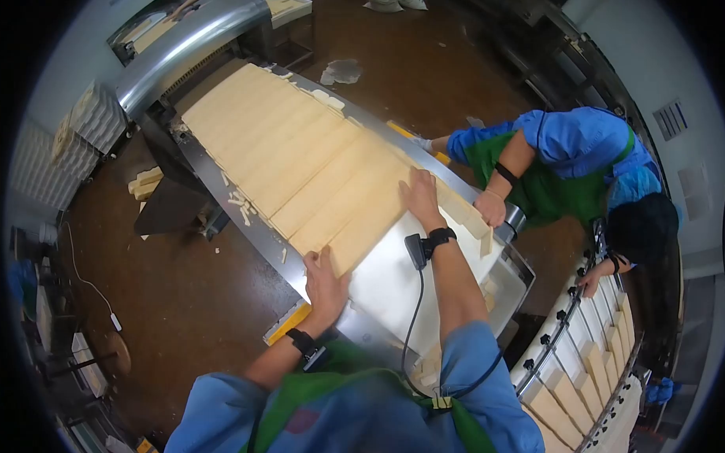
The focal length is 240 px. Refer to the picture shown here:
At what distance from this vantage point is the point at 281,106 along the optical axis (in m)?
0.704

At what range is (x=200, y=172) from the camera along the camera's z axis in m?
0.727

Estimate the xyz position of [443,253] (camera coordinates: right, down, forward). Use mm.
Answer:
(147, 49, 423)

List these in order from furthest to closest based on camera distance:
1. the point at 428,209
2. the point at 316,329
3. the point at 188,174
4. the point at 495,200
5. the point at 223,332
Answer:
the point at 223,332
the point at 188,174
the point at 495,200
the point at 428,209
the point at 316,329

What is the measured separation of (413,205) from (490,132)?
2.381ft

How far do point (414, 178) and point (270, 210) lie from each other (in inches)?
14.69

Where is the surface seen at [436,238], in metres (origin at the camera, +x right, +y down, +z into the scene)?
(0.145, 0.023, 0.462)

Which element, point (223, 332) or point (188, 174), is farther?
point (223, 332)

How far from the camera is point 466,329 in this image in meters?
0.311

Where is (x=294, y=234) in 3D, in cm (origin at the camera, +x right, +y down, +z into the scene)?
(-16.6, 1.8, 57.4)

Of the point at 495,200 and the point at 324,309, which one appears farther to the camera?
the point at 495,200

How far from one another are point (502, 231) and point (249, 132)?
2.742 ft

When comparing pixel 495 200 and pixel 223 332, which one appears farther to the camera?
pixel 223 332

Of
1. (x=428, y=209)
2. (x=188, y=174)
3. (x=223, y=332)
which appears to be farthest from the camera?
(x=223, y=332)

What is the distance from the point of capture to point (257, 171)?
0.630m

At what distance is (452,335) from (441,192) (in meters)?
0.413

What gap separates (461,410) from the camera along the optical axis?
0.652 feet

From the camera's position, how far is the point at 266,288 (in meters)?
1.483

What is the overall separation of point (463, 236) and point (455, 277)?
300mm

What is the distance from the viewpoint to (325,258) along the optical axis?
1.701 ft

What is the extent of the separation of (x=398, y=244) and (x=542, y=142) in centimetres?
49.9

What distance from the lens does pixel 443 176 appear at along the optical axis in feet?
2.354

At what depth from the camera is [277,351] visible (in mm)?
378
